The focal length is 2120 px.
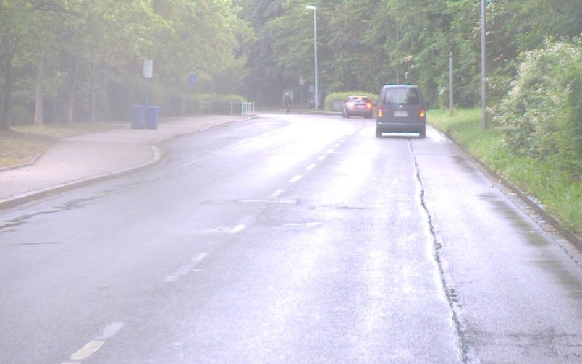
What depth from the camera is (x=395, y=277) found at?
1724 centimetres

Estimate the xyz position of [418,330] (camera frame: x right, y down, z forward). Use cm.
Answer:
(80, 93, 1327)

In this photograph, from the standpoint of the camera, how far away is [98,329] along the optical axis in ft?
43.7

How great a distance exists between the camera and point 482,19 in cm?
6751

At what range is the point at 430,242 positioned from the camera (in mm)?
20978

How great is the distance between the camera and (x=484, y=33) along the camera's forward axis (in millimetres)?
68031

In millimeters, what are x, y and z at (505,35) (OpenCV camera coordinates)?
(6778, -4587, 66490)

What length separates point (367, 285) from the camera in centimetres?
1639

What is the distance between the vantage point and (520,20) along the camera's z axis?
65668 millimetres

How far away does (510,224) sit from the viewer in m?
23.9

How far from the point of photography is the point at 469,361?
39.7 feet
